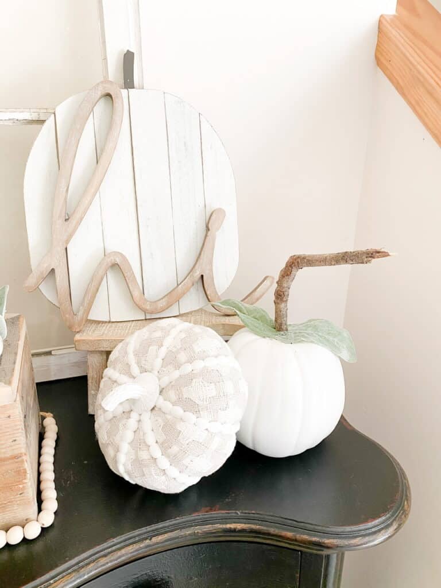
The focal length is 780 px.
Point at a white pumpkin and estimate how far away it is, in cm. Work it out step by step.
Position in the image: (291, 366)
Endpoints: (275, 456), (313, 256)
Apparent size = √((313 - 275)² + (456 - 256)²) = 204 px
True size ≈ 26.5 cm
Distance from the camera = focal length · true size / apparent size = 780 · 26.5 / 204 = 101.3 cm
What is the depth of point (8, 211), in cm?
118.9
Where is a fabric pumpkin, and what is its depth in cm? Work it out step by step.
Position in the image: (169, 405)
Endpoints: (147, 487), (192, 325)
Apparent size = √((192 - 147)² + (487 - 325)²) = 168 px
True size ≈ 20.6 cm
Distance from the camera = focal length · true size / apparent size = 780 · 20.6 / 168 = 95.6 cm
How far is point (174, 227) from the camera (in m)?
1.156
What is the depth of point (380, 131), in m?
1.302
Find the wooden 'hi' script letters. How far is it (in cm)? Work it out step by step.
Position in the image: (113, 257)
Endpoints: (69, 133), (161, 312)
Apparent size = √((161 - 69)² + (312 - 133)²) = 201 px
True size ≈ 28.0 cm
Distance from the camera = focal length · true size / apparent size = 780 · 28.0 / 201 = 108.7 cm
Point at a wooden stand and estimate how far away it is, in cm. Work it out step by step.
Position in the image: (119, 332)
Endpoints: (76, 348), (235, 315)
Apparent size = √((235 - 76)² + (348 - 315)²) = 162 px
True size ≈ 23.2 cm
Distance from the camera = focal length · true size / apparent size = 780 · 23.2 / 162 = 111.7 cm
